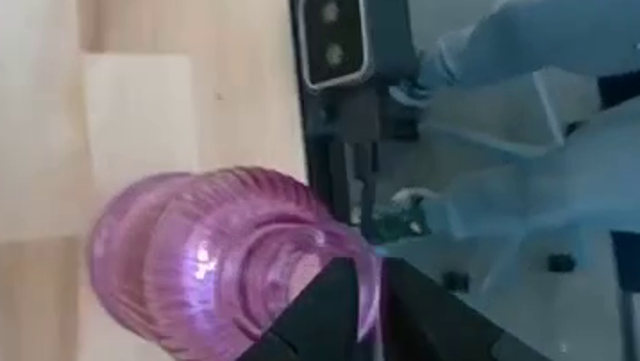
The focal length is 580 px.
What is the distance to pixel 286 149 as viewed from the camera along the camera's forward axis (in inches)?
10.65

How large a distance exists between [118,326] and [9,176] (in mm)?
70

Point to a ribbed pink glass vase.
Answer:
[215,267]

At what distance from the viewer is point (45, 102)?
220 mm

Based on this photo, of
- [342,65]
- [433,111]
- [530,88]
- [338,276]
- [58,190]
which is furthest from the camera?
[530,88]

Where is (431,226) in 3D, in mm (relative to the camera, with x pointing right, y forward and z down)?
(241, 1249, 98)

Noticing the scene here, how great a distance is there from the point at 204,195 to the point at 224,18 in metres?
0.123

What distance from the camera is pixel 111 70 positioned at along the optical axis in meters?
0.232

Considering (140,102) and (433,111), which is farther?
(433,111)

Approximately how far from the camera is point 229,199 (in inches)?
6.23

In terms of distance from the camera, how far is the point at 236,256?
0.147 metres

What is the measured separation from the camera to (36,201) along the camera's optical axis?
0.709 ft

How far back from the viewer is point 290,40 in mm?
274

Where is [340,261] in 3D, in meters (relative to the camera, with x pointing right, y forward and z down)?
(0.004, 0.102, 0.014)

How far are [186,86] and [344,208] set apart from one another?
0.091 meters

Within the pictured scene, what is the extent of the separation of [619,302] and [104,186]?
1.869m

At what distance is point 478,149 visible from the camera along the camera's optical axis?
1444mm

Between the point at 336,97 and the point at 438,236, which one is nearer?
the point at 336,97
